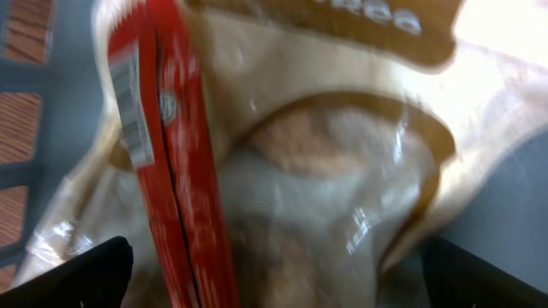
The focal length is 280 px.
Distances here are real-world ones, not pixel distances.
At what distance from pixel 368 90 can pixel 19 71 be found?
0.108 meters

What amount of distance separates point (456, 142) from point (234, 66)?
0.228 ft

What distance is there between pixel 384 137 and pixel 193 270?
0.067m

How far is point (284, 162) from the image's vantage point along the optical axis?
0.087m

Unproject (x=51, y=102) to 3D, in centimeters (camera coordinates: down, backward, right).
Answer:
(-1.9, -9.7, -7.9)

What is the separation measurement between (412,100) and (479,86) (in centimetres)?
1.8

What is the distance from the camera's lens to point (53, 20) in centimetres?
8.9

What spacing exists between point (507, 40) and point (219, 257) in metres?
0.097

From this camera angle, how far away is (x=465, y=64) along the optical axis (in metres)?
0.075

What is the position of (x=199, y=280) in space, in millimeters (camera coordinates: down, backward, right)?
(35, -78, -21)

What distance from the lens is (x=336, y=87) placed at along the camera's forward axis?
8.3 centimetres

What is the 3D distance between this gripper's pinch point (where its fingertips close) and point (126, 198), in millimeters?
55

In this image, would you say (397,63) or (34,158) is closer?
(397,63)

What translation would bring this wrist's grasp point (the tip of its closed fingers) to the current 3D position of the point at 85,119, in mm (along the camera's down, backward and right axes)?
(-47, -8, -70)

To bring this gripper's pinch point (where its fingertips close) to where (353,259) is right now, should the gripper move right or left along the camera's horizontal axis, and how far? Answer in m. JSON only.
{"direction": "right", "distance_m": 0.025}

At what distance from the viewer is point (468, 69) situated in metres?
0.075

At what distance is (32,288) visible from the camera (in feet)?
0.198

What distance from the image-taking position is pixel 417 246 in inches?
3.51

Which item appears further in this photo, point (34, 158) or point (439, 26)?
point (34, 158)

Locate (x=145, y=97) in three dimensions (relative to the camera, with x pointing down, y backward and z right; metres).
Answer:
(-0.016, -0.076, -0.035)

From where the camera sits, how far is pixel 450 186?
81 millimetres

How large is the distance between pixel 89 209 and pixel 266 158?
68 millimetres

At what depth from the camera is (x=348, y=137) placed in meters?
0.084
